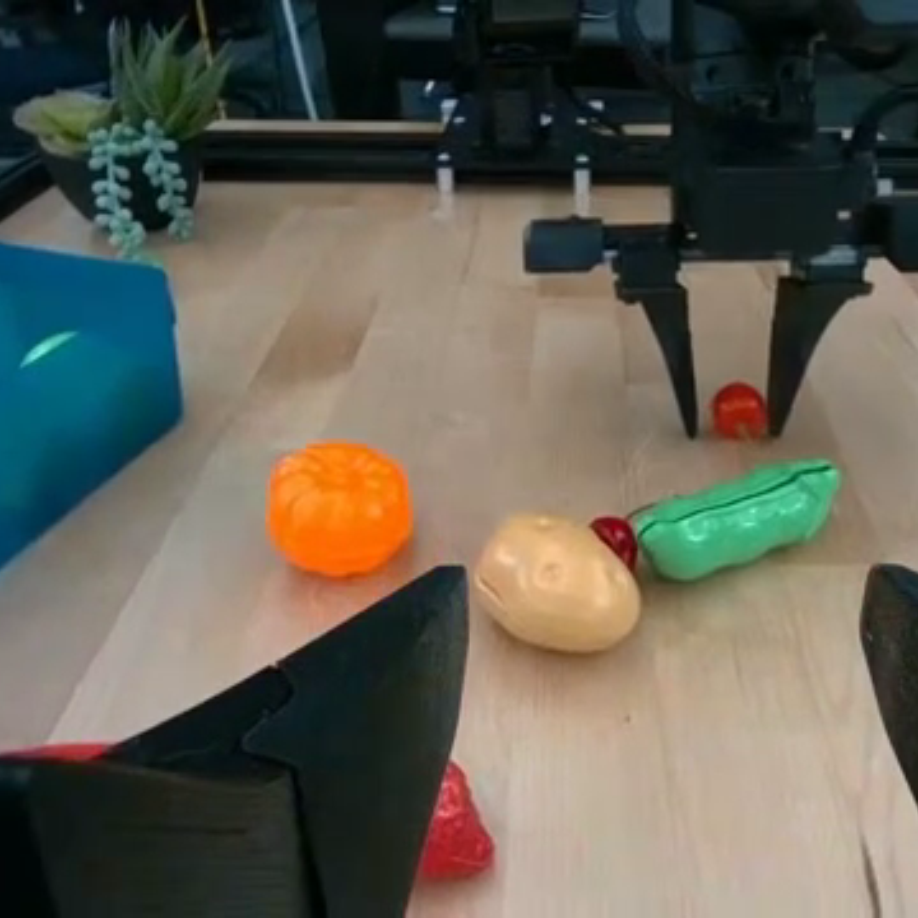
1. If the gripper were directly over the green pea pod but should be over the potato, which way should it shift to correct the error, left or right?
Left.
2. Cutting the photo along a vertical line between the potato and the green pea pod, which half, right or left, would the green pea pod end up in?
Right.
